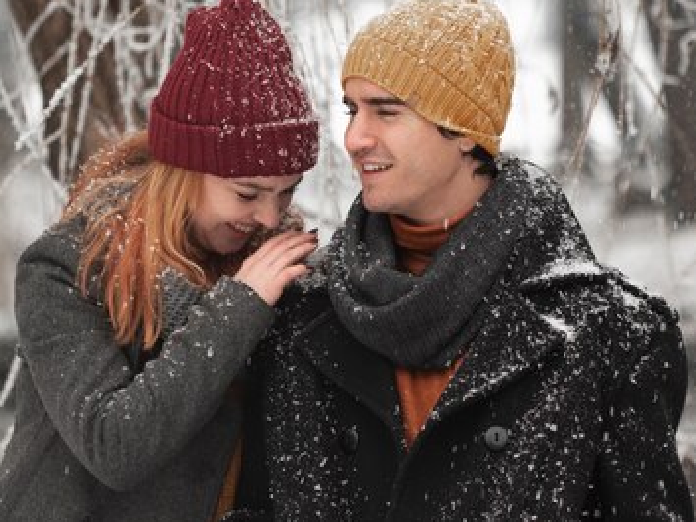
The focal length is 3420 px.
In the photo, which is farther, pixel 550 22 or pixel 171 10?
pixel 550 22

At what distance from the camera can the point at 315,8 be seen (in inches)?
249

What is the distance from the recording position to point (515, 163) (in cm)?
402

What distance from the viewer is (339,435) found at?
13.0ft

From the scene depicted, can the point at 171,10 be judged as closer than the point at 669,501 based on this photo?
No

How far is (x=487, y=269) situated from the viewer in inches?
150

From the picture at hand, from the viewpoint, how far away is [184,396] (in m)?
3.82

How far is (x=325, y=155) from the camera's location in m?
5.87

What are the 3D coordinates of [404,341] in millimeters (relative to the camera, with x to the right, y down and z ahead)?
(63, 89, 3814)

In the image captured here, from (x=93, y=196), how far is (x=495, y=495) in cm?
76

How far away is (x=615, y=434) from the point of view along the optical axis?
3754mm

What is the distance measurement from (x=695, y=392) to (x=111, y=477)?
255 inches

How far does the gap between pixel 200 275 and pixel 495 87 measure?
1.53 feet

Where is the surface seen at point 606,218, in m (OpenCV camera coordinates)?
(0.66, -0.11, 8.71)

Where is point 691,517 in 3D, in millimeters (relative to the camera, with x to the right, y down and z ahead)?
(389, 291, 3887)

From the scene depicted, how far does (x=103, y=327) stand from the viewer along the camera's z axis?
4.03 meters

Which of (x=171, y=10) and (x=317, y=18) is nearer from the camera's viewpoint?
(x=171, y=10)

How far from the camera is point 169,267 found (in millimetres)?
4055

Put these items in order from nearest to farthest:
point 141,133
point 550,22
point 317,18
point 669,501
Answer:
point 669,501, point 141,133, point 317,18, point 550,22

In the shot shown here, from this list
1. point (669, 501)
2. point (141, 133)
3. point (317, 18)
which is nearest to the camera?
point (669, 501)

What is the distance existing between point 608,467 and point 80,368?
63 cm

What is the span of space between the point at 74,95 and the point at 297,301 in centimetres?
273

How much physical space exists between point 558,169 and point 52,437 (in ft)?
13.9
